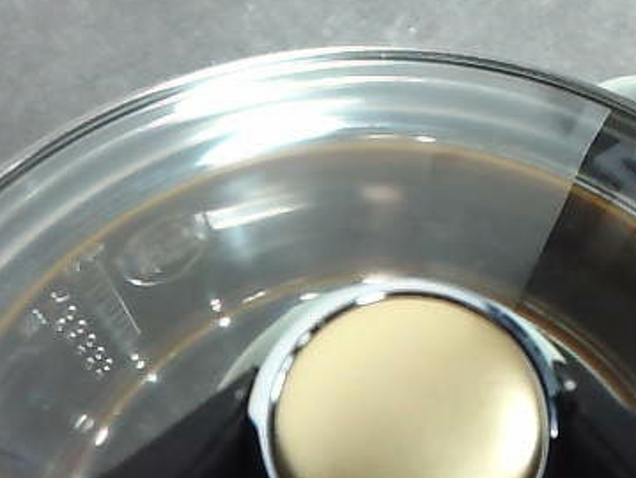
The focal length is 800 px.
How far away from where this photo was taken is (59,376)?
0.204 metres

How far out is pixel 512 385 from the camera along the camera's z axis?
0.349ft

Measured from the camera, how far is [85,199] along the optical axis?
0.673 feet

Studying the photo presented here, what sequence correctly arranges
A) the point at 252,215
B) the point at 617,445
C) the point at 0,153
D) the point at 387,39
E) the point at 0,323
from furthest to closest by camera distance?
the point at 387,39 > the point at 0,153 > the point at 252,215 > the point at 0,323 > the point at 617,445

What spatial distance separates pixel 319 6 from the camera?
42.5cm

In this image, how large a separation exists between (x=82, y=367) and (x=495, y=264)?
0.110m

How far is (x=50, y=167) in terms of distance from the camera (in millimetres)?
203

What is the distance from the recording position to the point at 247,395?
12.0 centimetres

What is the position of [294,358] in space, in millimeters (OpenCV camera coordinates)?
(-3, 17, 113)

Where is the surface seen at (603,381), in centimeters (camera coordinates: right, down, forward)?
(7.8, 3.9, 21.3)

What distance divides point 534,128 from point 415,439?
129mm

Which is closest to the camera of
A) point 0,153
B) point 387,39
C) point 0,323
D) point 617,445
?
point 617,445

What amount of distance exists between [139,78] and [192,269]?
214mm

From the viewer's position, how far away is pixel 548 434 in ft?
0.360

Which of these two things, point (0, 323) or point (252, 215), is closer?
point (0, 323)

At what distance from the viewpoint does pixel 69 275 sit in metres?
0.204

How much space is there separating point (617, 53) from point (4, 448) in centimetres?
33.7

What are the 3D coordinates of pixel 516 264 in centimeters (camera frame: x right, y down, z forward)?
(5.4, 0.7, 21.7)

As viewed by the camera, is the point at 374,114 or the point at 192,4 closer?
the point at 374,114

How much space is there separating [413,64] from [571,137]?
47 mm

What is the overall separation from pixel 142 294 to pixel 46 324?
0.91 inches

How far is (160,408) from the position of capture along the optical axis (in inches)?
8.29

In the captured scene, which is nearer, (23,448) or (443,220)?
(23,448)
